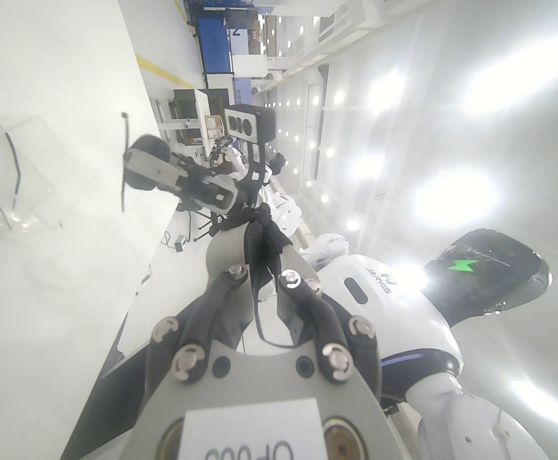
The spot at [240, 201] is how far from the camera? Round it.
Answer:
0.3 m from the camera.
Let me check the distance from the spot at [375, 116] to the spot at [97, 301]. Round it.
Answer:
Close to 5.2 m.
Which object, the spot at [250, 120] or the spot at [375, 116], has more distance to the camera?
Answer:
The spot at [375, 116] is the farther one.
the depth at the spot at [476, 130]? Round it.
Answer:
2.8 m.
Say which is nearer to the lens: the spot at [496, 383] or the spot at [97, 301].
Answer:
The spot at [97, 301] is closer.
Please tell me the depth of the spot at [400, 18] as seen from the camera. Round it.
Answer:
Maybe 3.5 m.
